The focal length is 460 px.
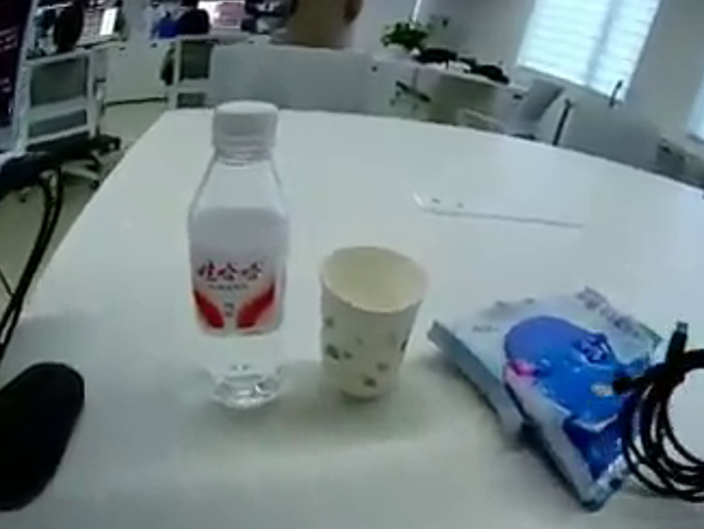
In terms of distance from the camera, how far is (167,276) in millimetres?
394

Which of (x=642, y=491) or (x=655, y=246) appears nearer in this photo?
(x=642, y=491)

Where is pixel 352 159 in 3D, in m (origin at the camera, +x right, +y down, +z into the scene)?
(-0.006, -0.174, 0.754)

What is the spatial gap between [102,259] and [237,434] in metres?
0.27

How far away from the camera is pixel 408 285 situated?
0.27 metres

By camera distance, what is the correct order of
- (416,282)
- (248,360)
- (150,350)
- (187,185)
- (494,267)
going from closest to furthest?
(248,360), (416,282), (150,350), (494,267), (187,185)

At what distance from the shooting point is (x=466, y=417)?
0.923ft

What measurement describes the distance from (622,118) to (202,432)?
1.96m

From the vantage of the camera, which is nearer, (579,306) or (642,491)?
(642,491)

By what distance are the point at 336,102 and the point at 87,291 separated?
939mm

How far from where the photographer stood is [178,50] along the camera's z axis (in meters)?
2.29

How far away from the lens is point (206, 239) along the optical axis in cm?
21.5

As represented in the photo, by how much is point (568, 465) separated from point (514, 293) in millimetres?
226

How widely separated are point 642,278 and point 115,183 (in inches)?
29.14

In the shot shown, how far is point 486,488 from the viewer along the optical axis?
0.756 feet

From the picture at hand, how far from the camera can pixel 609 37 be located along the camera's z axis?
10.238 feet

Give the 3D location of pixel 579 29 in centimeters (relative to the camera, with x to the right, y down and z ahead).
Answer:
(185.9, -228.4, 346.8)

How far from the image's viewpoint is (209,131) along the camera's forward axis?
0.85 m

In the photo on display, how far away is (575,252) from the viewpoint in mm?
554

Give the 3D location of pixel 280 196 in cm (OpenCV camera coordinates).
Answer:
(-3.7, -3.5, 22.9)

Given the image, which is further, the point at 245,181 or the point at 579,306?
the point at 579,306

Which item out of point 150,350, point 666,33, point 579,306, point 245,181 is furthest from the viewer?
point 666,33

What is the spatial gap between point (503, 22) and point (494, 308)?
206.29 inches
